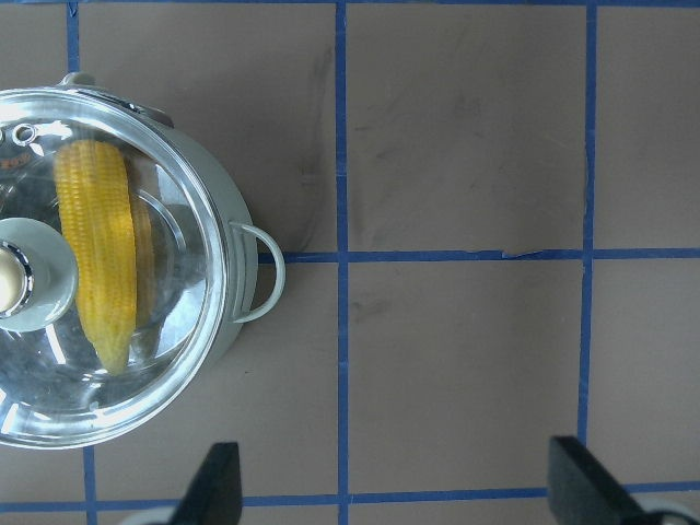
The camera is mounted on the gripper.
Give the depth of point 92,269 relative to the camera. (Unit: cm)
Looks like 37.6 cm.
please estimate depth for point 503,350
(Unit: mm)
It's 494 mm away.
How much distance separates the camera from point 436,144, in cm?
The camera is 47.5 cm from point 436,144.
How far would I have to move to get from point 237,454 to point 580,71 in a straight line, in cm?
Straight line: 47.3 cm.
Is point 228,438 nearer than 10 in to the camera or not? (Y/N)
N.
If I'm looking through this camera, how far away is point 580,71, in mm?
I'd estimate 475 mm.
